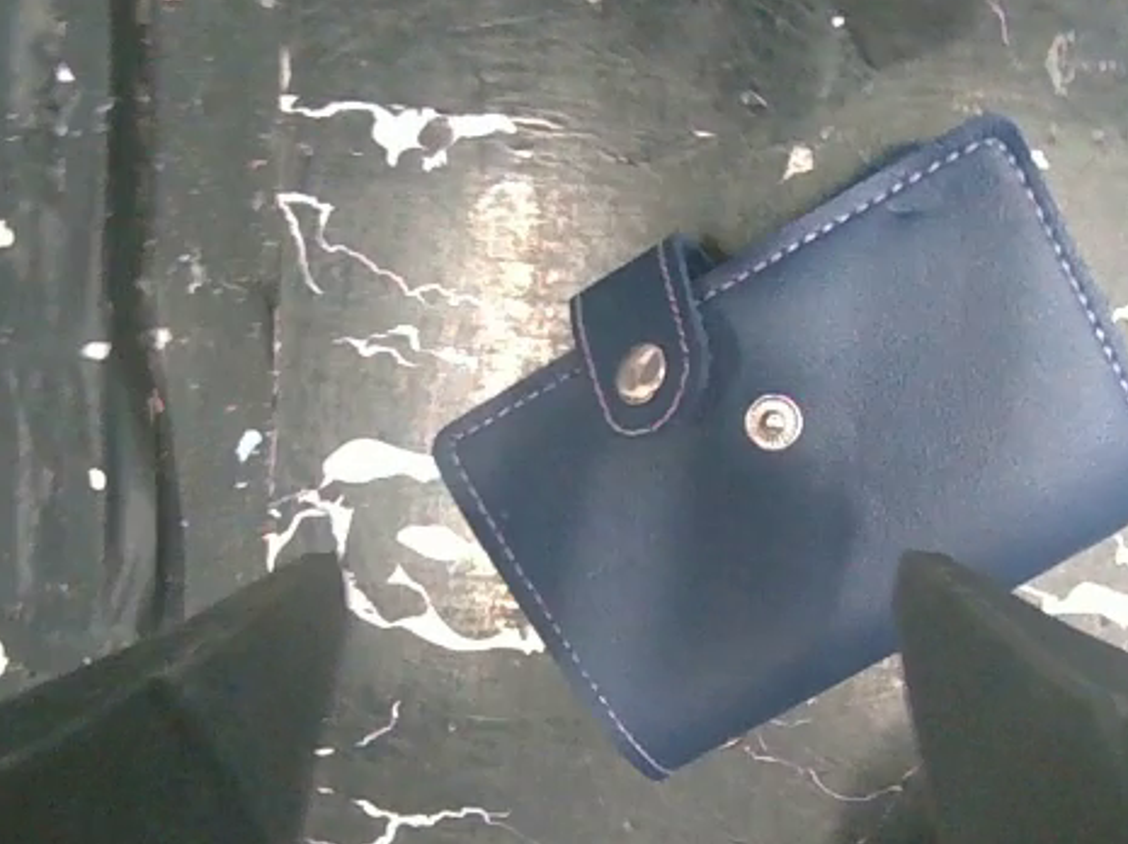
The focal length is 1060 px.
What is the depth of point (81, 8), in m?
0.20
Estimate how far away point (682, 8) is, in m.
0.19
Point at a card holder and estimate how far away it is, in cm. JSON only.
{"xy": [840, 401], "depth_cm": 16.4}
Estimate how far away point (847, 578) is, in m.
0.17
